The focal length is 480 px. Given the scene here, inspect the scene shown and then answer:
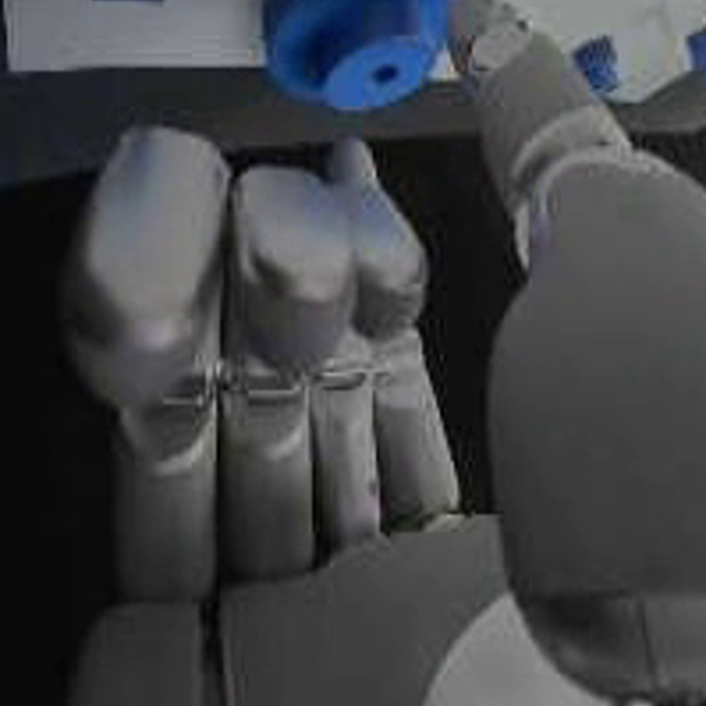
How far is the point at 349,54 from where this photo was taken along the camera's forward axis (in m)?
0.112

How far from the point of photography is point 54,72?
0.410 ft

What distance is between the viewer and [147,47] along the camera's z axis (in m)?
0.124

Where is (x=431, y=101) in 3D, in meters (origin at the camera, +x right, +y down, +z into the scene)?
(0.037, -0.101, 0.224)

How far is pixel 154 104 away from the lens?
16.1 centimetres

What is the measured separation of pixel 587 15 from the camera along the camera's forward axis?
166 millimetres

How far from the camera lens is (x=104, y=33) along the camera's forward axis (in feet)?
0.369

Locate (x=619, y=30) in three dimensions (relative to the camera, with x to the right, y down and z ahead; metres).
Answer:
(0.127, -0.125, 0.186)

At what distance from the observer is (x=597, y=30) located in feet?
0.593

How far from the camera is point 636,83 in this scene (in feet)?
0.889

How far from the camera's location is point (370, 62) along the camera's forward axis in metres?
0.116
